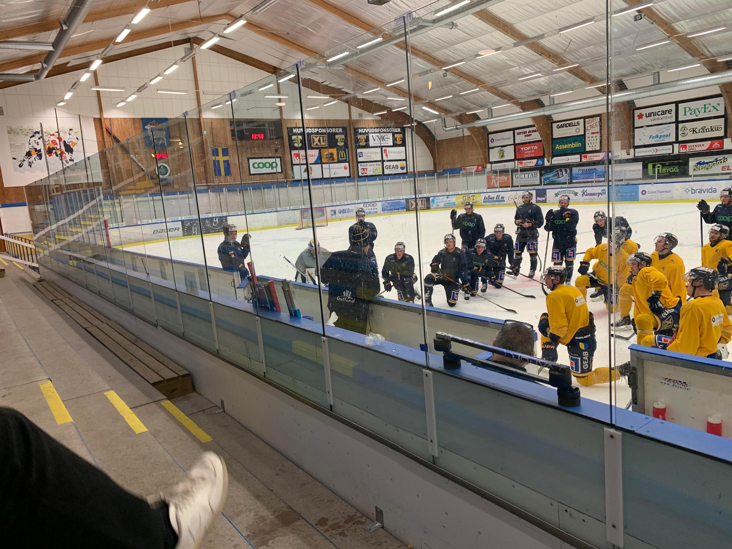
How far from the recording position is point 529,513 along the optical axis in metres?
2.29

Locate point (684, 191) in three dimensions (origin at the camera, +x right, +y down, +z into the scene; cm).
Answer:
(219, -57, 360)

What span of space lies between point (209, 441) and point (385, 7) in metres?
13.6

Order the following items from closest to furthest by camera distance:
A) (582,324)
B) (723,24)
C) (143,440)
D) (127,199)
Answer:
(723,24), (582,324), (143,440), (127,199)

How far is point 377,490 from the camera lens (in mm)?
3225

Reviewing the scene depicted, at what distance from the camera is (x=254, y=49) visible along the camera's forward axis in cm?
2250

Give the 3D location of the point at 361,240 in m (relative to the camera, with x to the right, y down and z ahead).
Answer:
(-0.03, -0.21, 3.23)

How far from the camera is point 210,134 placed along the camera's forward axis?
188 inches

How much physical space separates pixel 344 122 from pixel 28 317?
885 centimetres

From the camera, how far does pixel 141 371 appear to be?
19.4ft

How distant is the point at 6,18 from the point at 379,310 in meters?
12.0

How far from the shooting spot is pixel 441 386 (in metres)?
2.69

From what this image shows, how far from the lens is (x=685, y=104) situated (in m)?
2.03

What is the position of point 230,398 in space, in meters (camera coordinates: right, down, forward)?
(-1.33, 1.21, 5.12)

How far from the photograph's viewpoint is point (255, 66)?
2395 cm

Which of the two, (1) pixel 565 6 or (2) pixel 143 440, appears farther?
(2) pixel 143 440

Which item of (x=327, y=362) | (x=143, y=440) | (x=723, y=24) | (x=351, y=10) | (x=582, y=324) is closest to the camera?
(x=723, y=24)

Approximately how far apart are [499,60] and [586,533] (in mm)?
1977

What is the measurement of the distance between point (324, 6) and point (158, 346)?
12631 mm

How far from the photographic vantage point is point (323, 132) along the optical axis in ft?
10.4

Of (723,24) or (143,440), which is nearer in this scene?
(723,24)

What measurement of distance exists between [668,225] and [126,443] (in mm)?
4259

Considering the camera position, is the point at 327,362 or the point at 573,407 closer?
the point at 573,407
